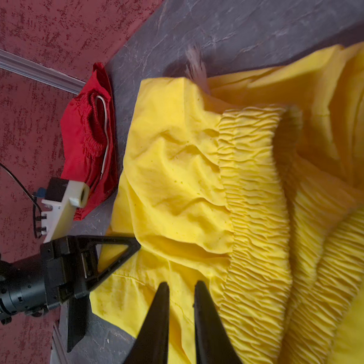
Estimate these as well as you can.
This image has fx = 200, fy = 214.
How far are the fingers' ends from the red shorts @ column 87, row 142 (cm)?
40.2 centimetres
What is the separation between the fingertips and the ruffled waistband @ column 253, row 188 (cm)?
6.8 centimetres
